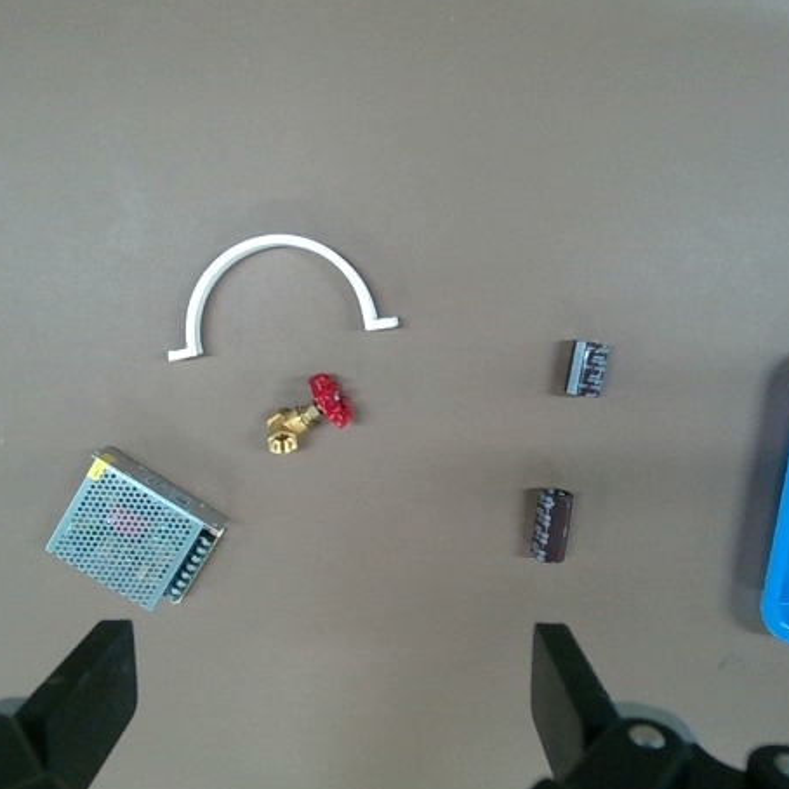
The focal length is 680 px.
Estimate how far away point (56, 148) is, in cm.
57.9
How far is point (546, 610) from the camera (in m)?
0.632
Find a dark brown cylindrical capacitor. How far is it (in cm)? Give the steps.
Location: (553, 503)
Endpoints: (546, 562), (557, 488)
Span in pixels = sqrt((557 - 546)^2 + (562 - 488)^2) = 75 px
Physical span ≈ 6.7 cm
Distance = focal length * physical span / span in pixels = 680 * 6.7 / 75 = 60.7 cm
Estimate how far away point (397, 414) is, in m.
0.607
